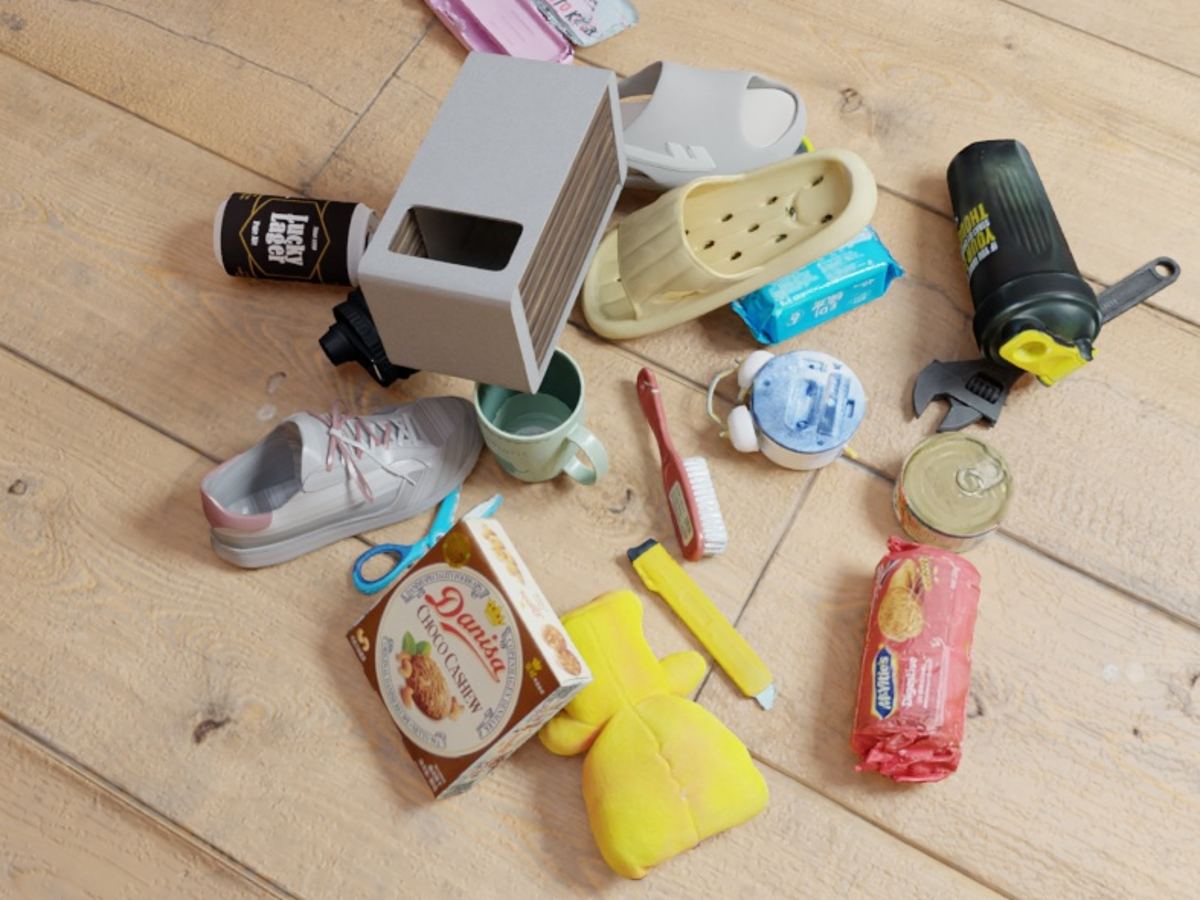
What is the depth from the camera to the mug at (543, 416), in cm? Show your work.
Opposite edges: (555, 352), (595, 482)
Physical size across the line of sight ≈ 10.6 cm
Size in the image = √((595 - 555)² + (482 - 352)²) = 136 px
Focal length ≈ 1400 px
Depth = focal length · physical size / size in the image = 1400 · 10.6 / 136 = 109.1 cm
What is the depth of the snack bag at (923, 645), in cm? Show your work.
Opposite edges: (930, 545), (902, 782)
Physical size across the line of sight ≈ 17.1 cm
Size in the image = √((930 - 902)² + (782 - 545)²) = 239 px
Depth = focal length · physical size / size in the image = 1400 · 17.1 / 239 = 100.2 cm
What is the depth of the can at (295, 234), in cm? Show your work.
Opposite edges: (213, 227), (368, 242)
Physical size across the line of sight ≈ 13.2 cm
Size in the image = √((368 - 213)² + (242 - 227)²) = 156 px
Depth = focal length · physical size / size in the image = 1400 · 13.2 / 156 = 118.5 cm
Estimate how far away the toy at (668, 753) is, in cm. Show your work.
Opposite edges: (571, 610), (697, 845)
Physical size across the line of sight ≈ 18.9 cm
Size in the image = √((697 - 571)² + (845 - 610)²) = 267 px
Depth = focal length · physical size / size in the image = 1400 · 18.9 / 267 = 99.1 cm
